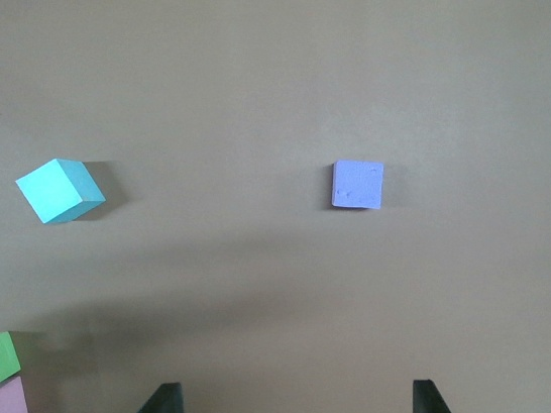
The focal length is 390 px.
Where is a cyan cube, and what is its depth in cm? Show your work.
Pixel: (62, 191)
Opposite edges: (45, 163), (76, 217)
Size in the image = sqrt((76 - 45)^2 + (217 - 163)^2) = 62 px
Real size: about 7.9 cm
Depth = focal length * real size / size in the image = 390 * 7.9 / 62 = 49.7 cm
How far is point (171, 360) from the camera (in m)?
0.581
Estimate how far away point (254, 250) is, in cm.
56.7
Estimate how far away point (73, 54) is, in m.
0.522
